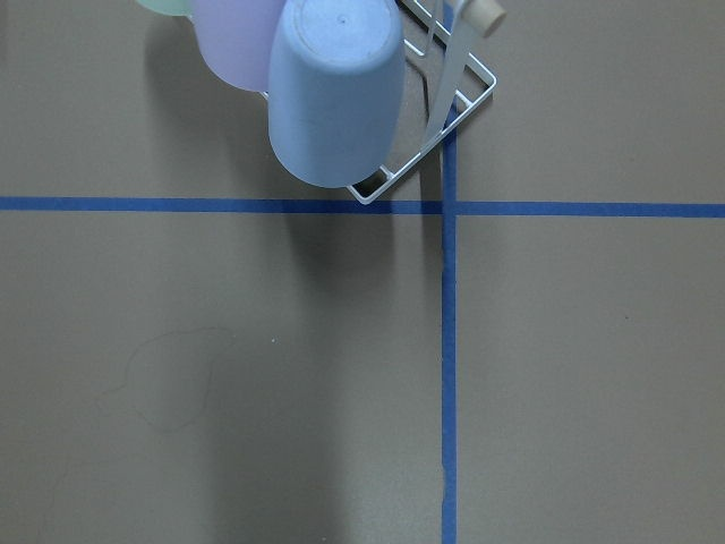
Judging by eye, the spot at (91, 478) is thirty-seven centimetres from the camera.
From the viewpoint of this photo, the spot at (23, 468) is thirty-seven centimetres away.
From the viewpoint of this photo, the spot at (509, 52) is thirty-nine centimetres away.
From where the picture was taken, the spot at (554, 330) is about thirty-seven centimetres away.
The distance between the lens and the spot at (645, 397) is thirty-seven centimetres.
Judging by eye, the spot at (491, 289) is thirty-eight centimetres from the camera.
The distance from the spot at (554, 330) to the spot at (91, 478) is thirty-four centimetres.
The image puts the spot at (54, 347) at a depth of thirty-seven centimetres.
